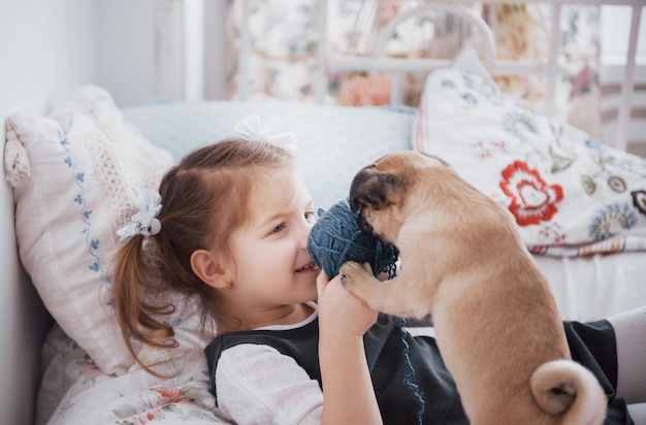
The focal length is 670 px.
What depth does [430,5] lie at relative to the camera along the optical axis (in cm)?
179

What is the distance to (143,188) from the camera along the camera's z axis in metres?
1.22

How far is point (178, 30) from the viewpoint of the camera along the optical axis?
2057mm

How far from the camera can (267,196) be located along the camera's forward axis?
1.02 m

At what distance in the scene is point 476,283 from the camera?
0.71 meters

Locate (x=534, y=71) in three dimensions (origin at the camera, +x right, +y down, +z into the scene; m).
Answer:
(0.60, -0.40, 1.91)

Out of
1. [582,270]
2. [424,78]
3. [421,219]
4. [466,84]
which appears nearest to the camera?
[421,219]

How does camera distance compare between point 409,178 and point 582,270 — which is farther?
point 582,270

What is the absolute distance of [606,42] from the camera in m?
2.75

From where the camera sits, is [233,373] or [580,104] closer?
[233,373]

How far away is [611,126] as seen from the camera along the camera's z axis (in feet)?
8.41

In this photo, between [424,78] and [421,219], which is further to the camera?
[424,78]

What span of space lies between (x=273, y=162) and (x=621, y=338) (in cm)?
64

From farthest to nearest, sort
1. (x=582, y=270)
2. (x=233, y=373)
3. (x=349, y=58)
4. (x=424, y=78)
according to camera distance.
(x=424, y=78) > (x=349, y=58) > (x=582, y=270) > (x=233, y=373)

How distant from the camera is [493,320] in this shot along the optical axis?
27.6 inches

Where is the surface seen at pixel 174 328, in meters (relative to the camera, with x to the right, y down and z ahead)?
(-0.26, 0.20, 1.16)

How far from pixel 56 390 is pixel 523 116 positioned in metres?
1.16

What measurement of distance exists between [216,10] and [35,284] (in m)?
1.67

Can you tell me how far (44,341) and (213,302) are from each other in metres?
0.32

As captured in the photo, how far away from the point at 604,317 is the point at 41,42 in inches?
45.8

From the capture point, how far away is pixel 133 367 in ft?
3.60

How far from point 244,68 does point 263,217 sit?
3.61 ft

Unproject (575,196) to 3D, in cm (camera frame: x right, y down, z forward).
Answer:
(54, -3, 142)
